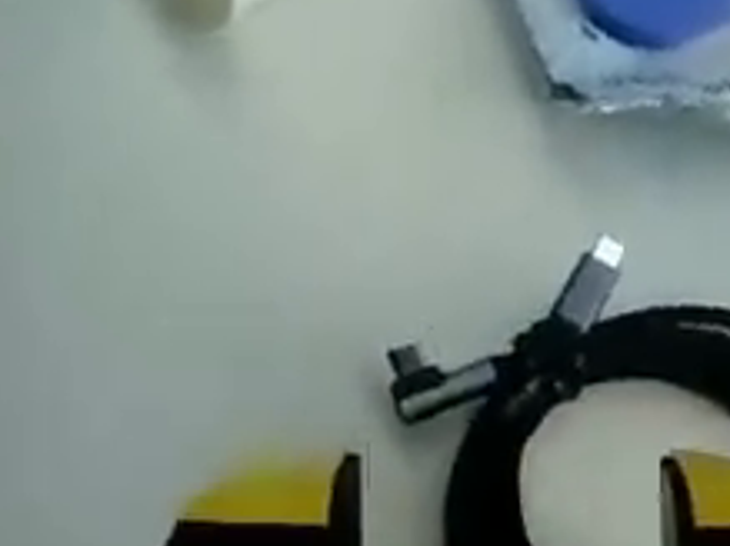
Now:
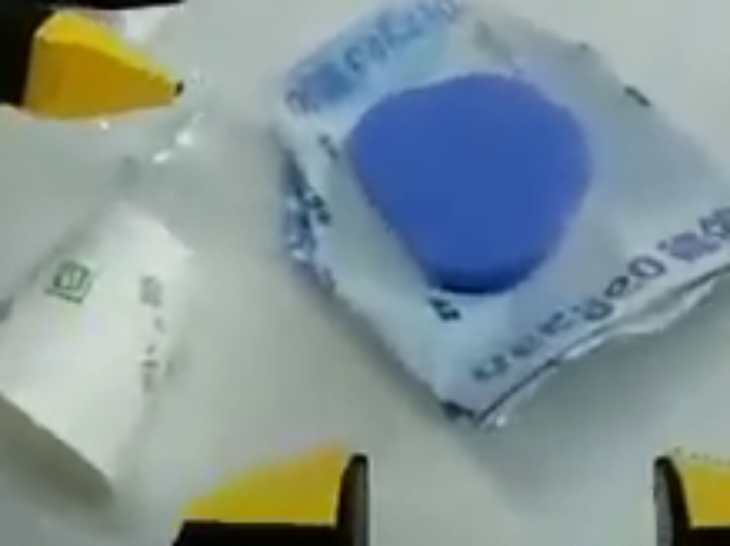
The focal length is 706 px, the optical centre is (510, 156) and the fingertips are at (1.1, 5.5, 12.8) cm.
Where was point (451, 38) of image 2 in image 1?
out of view
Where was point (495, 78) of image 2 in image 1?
out of view
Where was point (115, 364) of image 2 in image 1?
out of view
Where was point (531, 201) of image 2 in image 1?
[687, 2]
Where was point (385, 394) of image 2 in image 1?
[499, 62]
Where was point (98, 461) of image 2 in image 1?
out of view
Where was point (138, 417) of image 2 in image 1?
out of view
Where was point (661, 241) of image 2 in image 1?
out of view
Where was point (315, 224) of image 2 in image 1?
out of view
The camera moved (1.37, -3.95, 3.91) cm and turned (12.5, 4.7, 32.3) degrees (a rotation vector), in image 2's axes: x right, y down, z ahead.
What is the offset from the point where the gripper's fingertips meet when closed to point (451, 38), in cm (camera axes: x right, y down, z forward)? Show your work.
In image 1: out of view, so can't triangulate
Depth by eye ≈ 30.5 cm
Right of the camera = (x − centre x) × depth / focal length = (451 − 510) × 30.5 / 706 = -2.5 cm
Down from the camera = (y − centre y) × depth / focal length = (38 − 156) × 30.5 / 706 = -5.1 cm
From the fingertips = (right, down, depth) − fingertips = (-2.5, -5.1, 30.5) − (1.1, 5.5, 12.8) = (-3.6, -10.6, 17.7) cm
Between the fingers? no
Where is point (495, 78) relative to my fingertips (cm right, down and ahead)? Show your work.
In image 1: out of view, so can't triangulate
Depth by eye ≈ 27.3 cm
Right of the camera = (x − centre x) × depth / focal length = (495 − 510) × 27.3 / 706 = -0.6 cm
Down from the camera = (y − centre y) × depth / focal length = (78 − 156) × 27.3 / 706 = -3.0 cm
From the fingertips = (right, down, depth) − fingertips = (-0.6, -3.0, 27.3) − (1.1, 5.5, 12.8) = (-1.7, -8.5, 14.5) cm
Between the fingers? no
